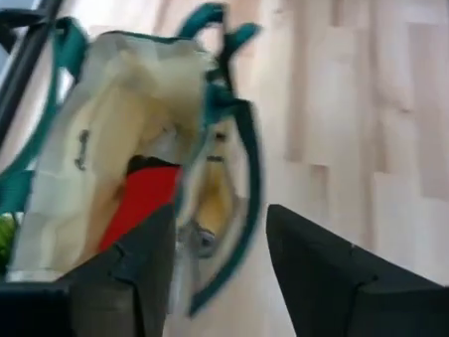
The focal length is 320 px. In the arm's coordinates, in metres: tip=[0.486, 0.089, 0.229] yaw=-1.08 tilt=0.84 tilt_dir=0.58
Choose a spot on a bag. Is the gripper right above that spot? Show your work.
Bag: pixel (152, 107)
Where the gripper would land: (228, 288)
Offset right in the picture ≈ -0.063 m
Offset up in the picture ≈ 0.153 m
Picture right, in the arm's axes = (cos(yaw), sin(yaw)) = (cos(-1.08), sin(-1.08)) = (0.471, -0.882)
Picture up, in the arm's axes = (-sin(yaw), cos(yaw)) = (0.882, 0.471)
Move = offset right × picture right + offset up × picture up = -0.063 × (0.471, -0.882) + 0.153 × (0.882, 0.471) = (0.105, 0.128) m
Goal = tip + move = (0.486, 0.089) + (0.105, 0.128) = (0.591, 0.217) m
Length of the move = √(0.105² + 0.128²) = 0.166 m
Lined up (within 0.02 m)? 0.166 ≥ 0.02, so no
